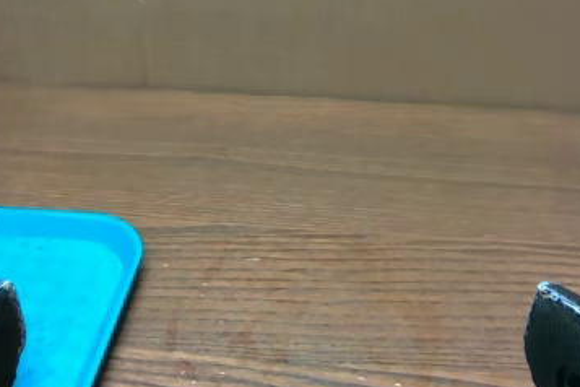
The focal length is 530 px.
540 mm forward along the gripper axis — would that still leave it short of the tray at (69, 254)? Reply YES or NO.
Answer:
NO
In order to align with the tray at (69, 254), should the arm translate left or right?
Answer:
left
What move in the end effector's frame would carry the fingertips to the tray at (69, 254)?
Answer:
left: 143 mm, then down: 169 mm, then forward: 221 mm
